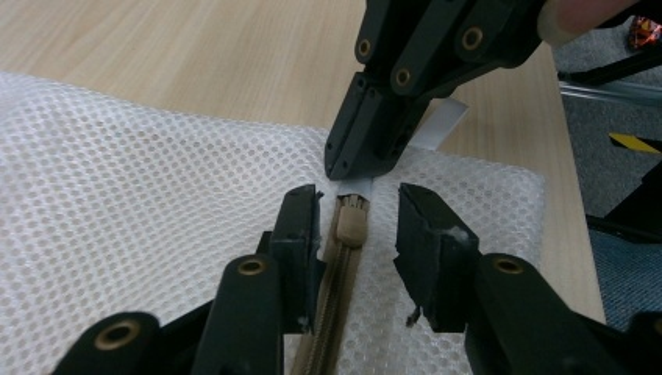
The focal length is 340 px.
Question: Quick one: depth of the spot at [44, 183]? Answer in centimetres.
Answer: About 13 cm.

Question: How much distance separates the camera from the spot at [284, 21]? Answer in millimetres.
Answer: About 197 mm.

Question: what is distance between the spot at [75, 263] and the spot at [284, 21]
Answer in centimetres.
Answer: About 16 cm.

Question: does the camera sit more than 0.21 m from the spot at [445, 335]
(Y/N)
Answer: N.

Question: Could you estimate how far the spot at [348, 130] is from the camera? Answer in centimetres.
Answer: About 12 cm.

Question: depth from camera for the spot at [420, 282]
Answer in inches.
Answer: About 3 in.

